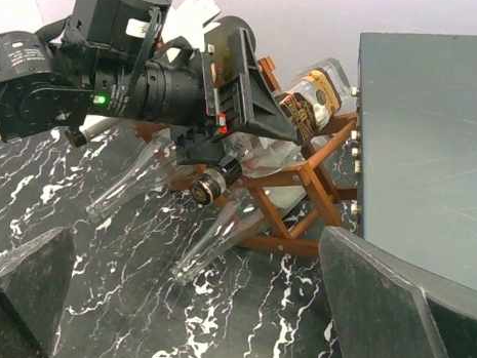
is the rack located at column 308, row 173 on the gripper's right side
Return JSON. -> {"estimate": true}
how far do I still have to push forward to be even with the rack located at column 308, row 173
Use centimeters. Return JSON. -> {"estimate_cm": 22.1}
